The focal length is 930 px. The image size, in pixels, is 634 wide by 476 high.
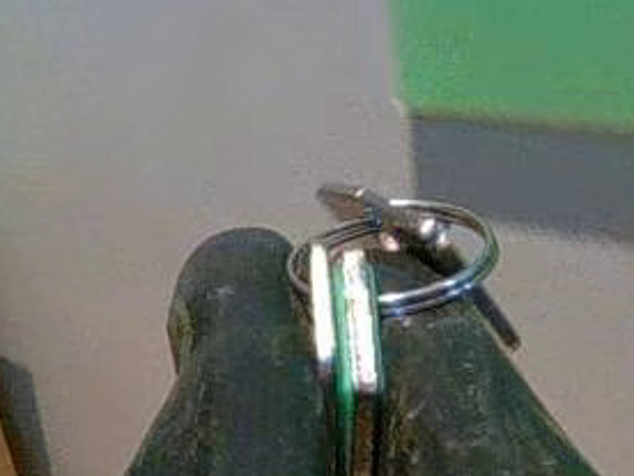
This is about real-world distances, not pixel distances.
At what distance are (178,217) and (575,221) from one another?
24.3 cm

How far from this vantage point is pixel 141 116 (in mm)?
536

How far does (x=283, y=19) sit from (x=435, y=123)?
0.295ft

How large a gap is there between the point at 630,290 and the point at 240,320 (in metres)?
0.387

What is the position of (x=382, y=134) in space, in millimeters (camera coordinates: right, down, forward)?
(31, -50, 454)

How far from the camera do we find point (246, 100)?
48.9 cm

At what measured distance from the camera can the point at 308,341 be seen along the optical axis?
0.259 feet

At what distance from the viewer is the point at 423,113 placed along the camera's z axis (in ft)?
1.428

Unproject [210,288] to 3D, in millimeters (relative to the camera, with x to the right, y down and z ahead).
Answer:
(-10, 5, 85)

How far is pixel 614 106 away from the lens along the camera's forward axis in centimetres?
38.5

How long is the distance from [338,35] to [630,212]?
0.154 meters

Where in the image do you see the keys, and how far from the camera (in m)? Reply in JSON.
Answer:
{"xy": [350, 339], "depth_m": 0.077}

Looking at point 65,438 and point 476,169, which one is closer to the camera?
point 476,169

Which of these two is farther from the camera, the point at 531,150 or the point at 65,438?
the point at 65,438

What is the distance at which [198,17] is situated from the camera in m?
0.479

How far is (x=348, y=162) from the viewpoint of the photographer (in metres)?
0.474

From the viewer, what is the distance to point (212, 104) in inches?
19.83
